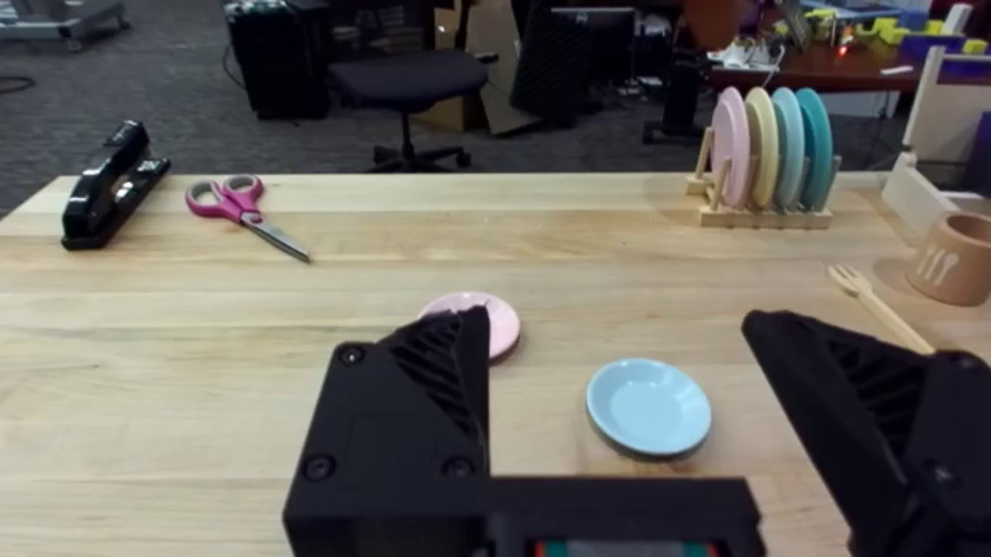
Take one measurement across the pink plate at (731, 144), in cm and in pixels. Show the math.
Real size ≈ 10.7 cm
Edges: (729, 203), (733, 88)
Size in pixels = √((733 − 729)² + (203 − 88)²) = 115 px
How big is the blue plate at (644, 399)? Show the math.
Real size ≈ 7.9 cm
Edges: (587, 407), (709, 407)
Size in pixels = 709 − 587 = 122 px
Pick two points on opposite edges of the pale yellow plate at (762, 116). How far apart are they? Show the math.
Real size ≈ 10.6 cm
Edges: (760, 88), (767, 204)
Size in pixels = √((767 − 760)² + (204 − 88)²) = 116 px
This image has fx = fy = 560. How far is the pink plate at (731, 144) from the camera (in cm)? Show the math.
Distance = focal length × real size ÷ size in pixels = 560 × 10.7 ÷ 115 = 52.1 cm
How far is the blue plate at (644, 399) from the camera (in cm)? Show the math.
Distance = focal length × real size ÷ size in pixels = 560 × 7.9 ÷ 122 = 36.3 cm
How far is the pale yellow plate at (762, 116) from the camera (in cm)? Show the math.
Distance = focal length × real size ÷ size in pixels = 560 × 10.6 ÷ 116 = 51.2 cm
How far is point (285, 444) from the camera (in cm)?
35.4
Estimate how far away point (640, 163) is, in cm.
262.0
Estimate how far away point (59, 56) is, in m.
3.941
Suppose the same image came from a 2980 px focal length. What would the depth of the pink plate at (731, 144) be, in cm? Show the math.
Distance = focal length × real size ÷ size in pixels = 2980 × 10.7 ÷ 115 = 277.3 cm
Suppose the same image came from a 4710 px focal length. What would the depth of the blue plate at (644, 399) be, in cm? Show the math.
Distance = focal length × real size ÷ size in pixels = 4710 × 7.9 ÷ 122 = 305.0 cm
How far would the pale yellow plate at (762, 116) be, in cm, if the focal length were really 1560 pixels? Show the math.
Distance = focal length × real size ÷ size in pixels = 1560 × 10.6 ÷ 116 = 142.6 cm
